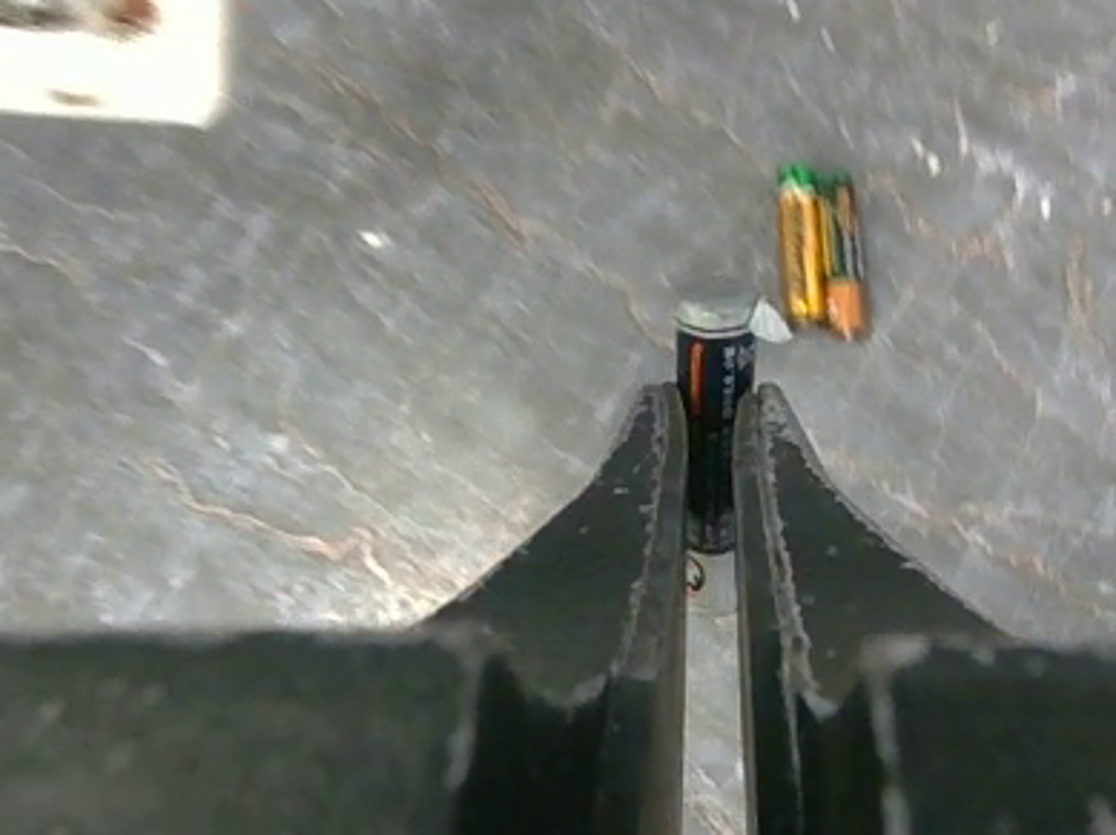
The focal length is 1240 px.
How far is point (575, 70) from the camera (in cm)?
34.8
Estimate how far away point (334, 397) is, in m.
0.32
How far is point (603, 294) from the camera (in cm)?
32.6
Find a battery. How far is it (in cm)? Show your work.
Location: (798, 190)
Endpoints: (797, 164), (806, 325)
Size in pixels = √((806 − 797)² + (325 − 164)²) = 161 px
Real size ≈ 4.3 cm
Distance from the camera = focal length × real size ÷ size in pixels = 1240 × 4.3 ÷ 161 = 33.1 cm
